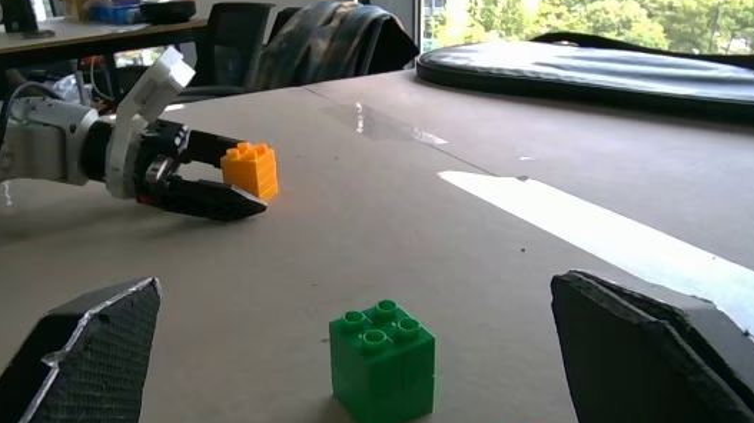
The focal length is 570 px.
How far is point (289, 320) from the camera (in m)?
0.296
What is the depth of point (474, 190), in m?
0.425
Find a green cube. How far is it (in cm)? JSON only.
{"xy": [382, 350], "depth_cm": 21.4}
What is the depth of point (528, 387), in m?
0.238
